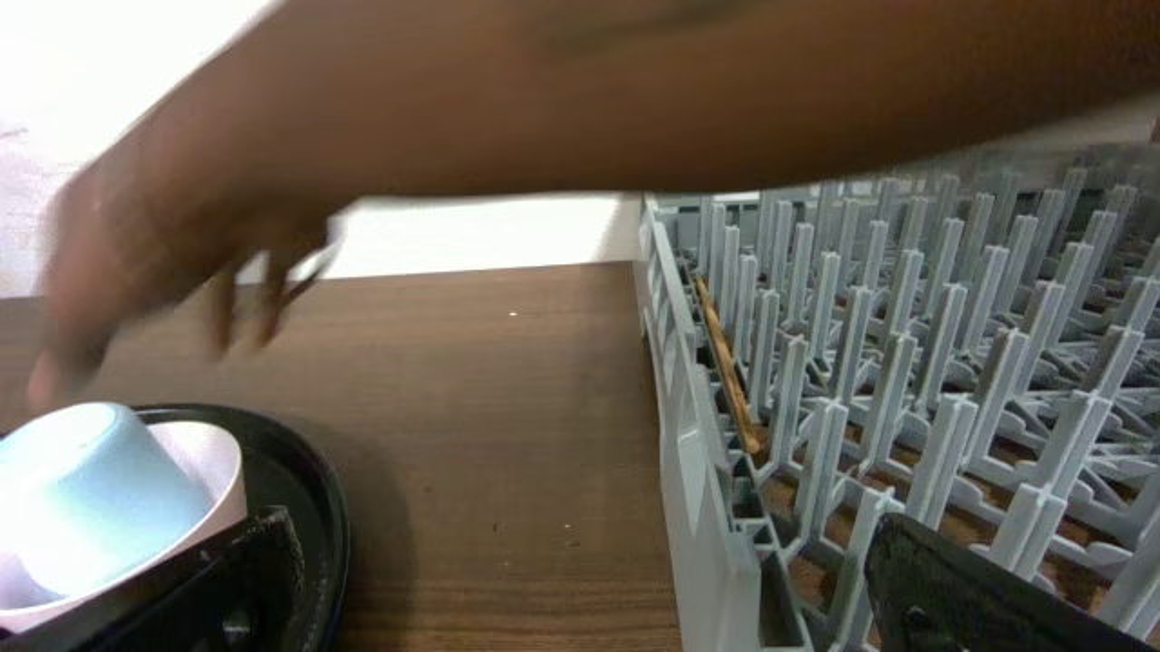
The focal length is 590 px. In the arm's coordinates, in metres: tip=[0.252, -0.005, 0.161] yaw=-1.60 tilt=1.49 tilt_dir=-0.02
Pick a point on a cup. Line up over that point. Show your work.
Cup: at (102, 504)
Spot straight below the gripper: below the image
Gap right in the image: about -0.244 m
Gap up in the image: about 0.142 m
Image right, in the arm's axes = (cos(yaw), sin(yaw)) = (cos(-1.60), sin(-1.60)) = (-0.029, -1.000)
Image up, in the arm's axes = (-sin(yaw), cos(yaw)) = (1.000, -0.029)
Move = gap right * image right + gap up * image up = -0.244 * (-0.029, -1.000) + 0.142 * (1.000, -0.029) = (0.149, 0.240) m
Goal = tip + move = (0.252, -0.005) + (0.149, 0.240) = (0.401, 0.235) m
Length of the move = sqrt(0.149^2 + 0.240^2) = 0.282 m
Lined up before moving (within 0.02 m)? 0.282 >= 0.02, so no
